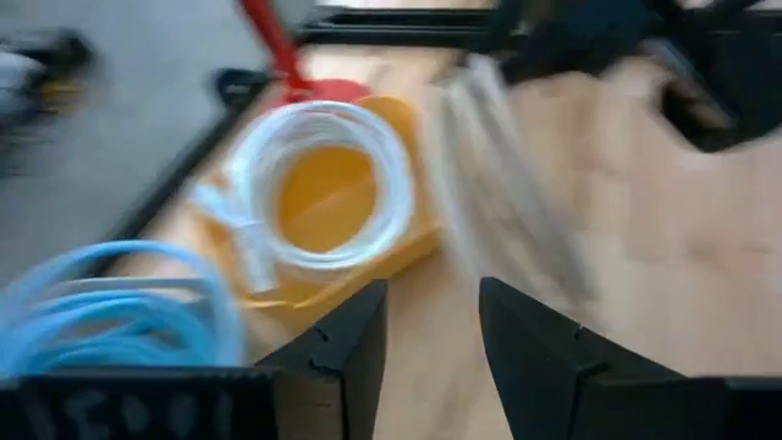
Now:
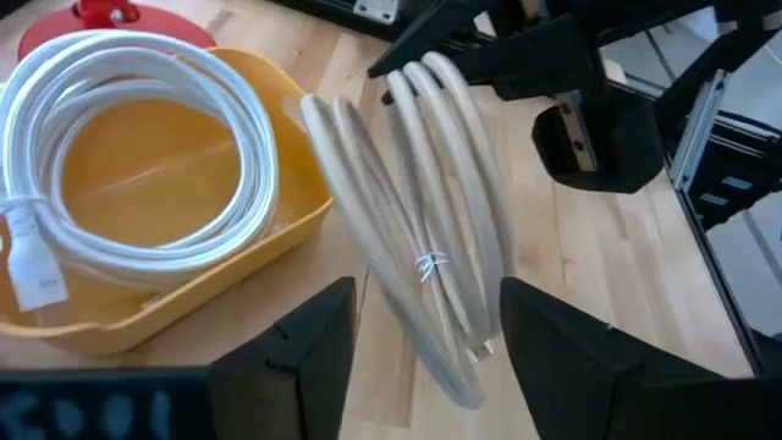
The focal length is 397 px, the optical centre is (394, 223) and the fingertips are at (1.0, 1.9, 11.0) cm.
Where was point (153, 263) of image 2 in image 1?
[323, 264]
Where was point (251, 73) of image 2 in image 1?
[391, 114]
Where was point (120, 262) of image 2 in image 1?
[304, 264]
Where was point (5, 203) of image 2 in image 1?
[244, 227]
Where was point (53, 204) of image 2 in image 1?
[272, 226]
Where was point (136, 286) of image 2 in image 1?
[313, 280]
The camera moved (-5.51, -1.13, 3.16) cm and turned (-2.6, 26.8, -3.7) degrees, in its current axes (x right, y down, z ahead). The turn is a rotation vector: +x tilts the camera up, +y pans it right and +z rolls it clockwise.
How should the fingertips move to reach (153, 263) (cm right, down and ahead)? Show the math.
Same point in image 1: (323, 264)
Lens distortion: small
Corrected for the turn = (323, 264) rotated by (2.6, -26.8, 3.7) degrees = (94, 240)
Disparity in x = 94 - 153 = -59 px
Pixels from centre = 94 - 394 = -300 px
Depth = (focal length × move right - pixels from centre × move ahead) / disparity = (397 × (-5.51) - (-300) × 3.16) / (-59) = (-2187.47 - (-948)) / (-59) = -1239.47 / (-59) = 21.0 cm
Right of the camera ≈ -12.9 cm
Down from the camera ≈ 2.1 cm
Offset = (right, down, depth) - fingertips = (-12.9, 2.1, 21.0) - (1.0, 1.9, 11.0) = (-13.9, 0.2, 10.0) cm
Between the fingers? no
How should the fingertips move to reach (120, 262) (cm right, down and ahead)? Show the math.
Same point in image 1: (304, 264)
Lens distortion: small
Corrected for the turn = (304, 264) rotated by (2.6, -26.8, 3.7) degrees = (64, 239)
Disparity in x = 64 - 120 = -56 px
Pixels from centre = 64 - 394 = -330 px
Depth = (focal length × move right - pixels from centre × move ahead) / disparity = (397 × (-5.51) - (-330) × 3.16) / (-56) = (-2187.47 - (-1042.8)) / (-56) = -1144.67 / (-56) = 20.4 cm
Right of the camera ≈ -14.3 cm
Down from the camera ≈ 2.0 cm
Offset = (right, down, depth) - fingertips = (-14.3, 2.0, 20.4) - (1.0, 1.9, 11.0) = (-15.3, 0.1, 9.4) cm
Between the fingers? no
